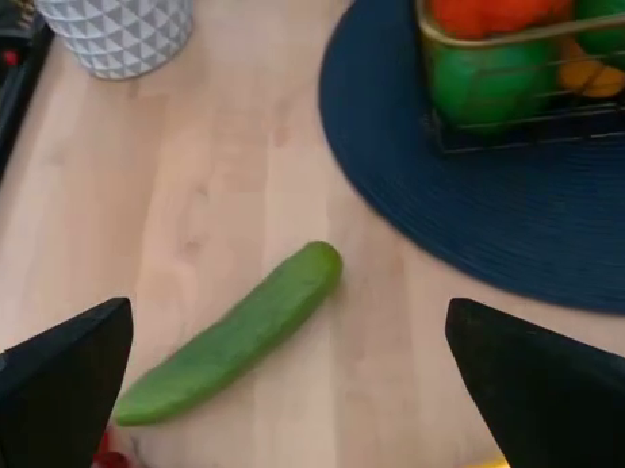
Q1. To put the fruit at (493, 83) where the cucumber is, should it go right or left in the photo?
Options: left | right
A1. left

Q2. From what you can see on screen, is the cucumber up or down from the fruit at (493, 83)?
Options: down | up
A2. down

